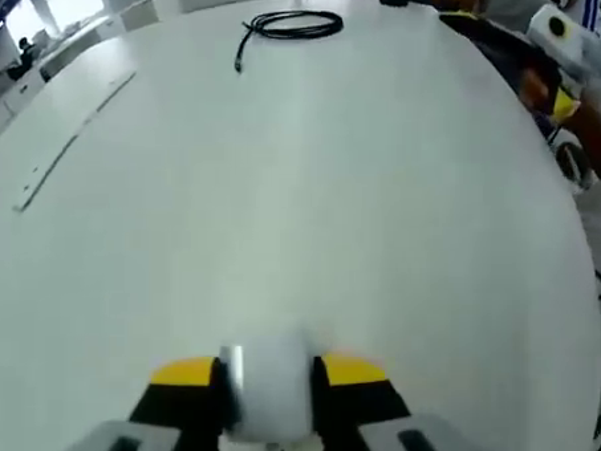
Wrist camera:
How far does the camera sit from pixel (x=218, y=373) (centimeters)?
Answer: 9.0 cm
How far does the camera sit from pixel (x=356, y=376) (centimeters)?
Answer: 8.3 cm
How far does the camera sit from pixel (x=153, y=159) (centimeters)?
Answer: 22.0 cm
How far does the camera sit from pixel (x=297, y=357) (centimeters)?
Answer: 9.3 cm
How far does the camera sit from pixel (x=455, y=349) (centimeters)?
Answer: 12.2 cm
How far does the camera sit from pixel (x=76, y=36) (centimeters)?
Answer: 166.4 cm
